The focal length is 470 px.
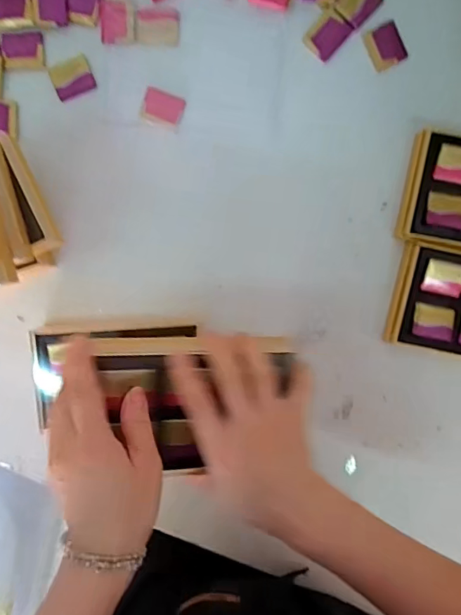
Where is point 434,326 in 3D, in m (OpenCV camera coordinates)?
(0.199, 0.018, 0.455)

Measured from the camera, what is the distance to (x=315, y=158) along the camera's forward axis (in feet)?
1.540

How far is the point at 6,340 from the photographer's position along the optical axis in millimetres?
493

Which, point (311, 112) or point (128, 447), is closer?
point (128, 447)

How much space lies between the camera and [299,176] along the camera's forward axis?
0.472 meters

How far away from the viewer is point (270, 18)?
45.0cm

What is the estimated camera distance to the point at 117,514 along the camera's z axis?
299 mm

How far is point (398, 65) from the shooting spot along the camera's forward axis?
458 mm

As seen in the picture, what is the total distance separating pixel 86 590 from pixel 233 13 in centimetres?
49.6

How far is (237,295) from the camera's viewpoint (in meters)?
0.491

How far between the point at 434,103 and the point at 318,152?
4.58 inches

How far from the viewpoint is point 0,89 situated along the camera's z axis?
0.461m

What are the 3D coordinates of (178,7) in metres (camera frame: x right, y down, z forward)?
(-0.051, -0.293, 0.456)

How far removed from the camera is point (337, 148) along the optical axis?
0.469 meters

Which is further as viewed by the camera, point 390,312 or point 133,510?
point 390,312

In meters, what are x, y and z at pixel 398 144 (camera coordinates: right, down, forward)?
(0.166, -0.161, 0.462)

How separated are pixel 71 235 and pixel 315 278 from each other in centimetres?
25.6

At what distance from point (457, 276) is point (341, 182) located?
146 mm

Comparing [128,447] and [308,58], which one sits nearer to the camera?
[128,447]

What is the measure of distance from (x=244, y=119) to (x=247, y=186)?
0.212 ft
